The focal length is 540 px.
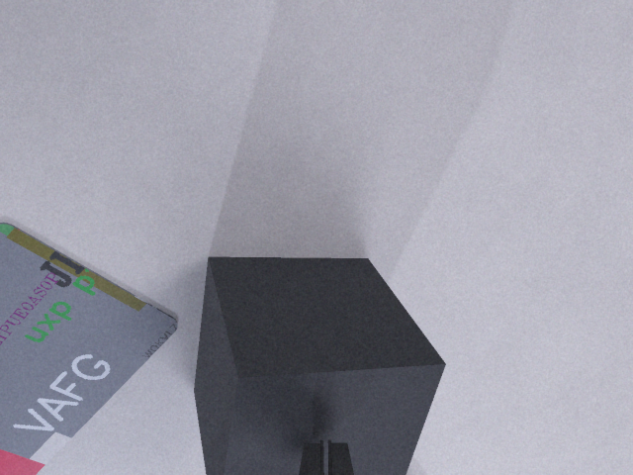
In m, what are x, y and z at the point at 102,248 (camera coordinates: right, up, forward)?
(-0.054, -0.003, 0.138)

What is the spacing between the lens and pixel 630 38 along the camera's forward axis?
6.07 inches

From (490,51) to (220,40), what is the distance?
0.071m

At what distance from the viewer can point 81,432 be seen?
0.536 feet

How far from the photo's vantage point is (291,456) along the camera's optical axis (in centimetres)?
12.4

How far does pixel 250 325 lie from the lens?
124 mm

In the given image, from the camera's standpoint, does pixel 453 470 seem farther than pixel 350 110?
Yes

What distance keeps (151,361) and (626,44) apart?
16.4cm

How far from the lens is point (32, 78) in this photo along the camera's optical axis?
0.377 ft

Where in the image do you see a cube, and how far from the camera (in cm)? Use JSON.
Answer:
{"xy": [309, 366], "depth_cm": 11.5}

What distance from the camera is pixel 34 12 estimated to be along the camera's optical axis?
11.0 centimetres

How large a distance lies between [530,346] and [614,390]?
6.4 cm

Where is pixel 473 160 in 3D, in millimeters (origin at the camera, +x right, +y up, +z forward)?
(46, 22, 158)

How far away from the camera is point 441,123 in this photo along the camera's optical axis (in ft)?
0.490

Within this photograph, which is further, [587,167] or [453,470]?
[453,470]

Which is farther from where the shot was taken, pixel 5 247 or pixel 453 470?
pixel 453 470

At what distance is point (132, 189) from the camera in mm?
133

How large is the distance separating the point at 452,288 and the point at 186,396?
0.302 ft
